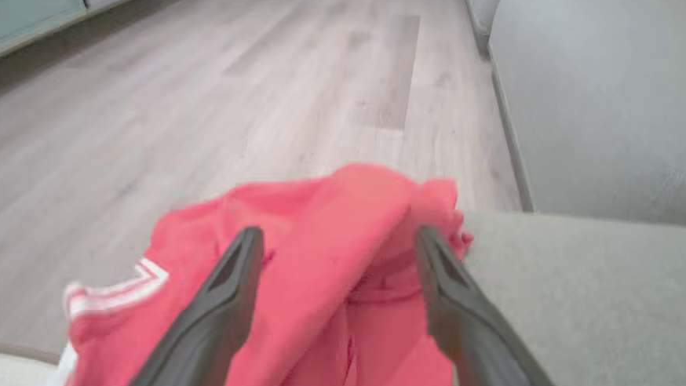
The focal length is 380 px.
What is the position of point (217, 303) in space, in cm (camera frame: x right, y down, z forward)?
(-2.6, 2.3, 7.8)

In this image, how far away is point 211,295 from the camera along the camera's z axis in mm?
80

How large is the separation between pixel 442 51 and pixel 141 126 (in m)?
1.186

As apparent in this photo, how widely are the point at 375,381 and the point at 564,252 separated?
0.175m

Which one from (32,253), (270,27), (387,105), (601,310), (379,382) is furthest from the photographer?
(270,27)

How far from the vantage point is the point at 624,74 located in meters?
0.573

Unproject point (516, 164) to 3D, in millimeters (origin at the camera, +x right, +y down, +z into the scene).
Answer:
(376, -61, 837)

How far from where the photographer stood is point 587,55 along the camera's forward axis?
657mm

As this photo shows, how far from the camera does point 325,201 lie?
20.3 cm

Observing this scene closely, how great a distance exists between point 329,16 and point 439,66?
33.21 inches

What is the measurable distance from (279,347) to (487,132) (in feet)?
3.586

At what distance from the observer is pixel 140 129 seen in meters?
1.173

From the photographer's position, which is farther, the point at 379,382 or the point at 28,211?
the point at 28,211

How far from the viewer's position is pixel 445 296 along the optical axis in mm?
82

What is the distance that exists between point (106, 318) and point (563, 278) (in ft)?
0.874

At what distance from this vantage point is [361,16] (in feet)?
6.723

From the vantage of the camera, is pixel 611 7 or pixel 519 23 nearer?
pixel 611 7

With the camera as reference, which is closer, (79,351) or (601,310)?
(79,351)

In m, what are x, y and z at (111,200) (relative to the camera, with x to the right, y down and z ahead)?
(-0.564, 0.018, 0.917)

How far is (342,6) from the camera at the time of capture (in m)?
2.206

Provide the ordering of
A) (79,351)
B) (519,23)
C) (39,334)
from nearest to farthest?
(79,351), (39,334), (519,23)

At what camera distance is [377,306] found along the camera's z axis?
0.229 metres

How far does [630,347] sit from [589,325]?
2.2 centimetres
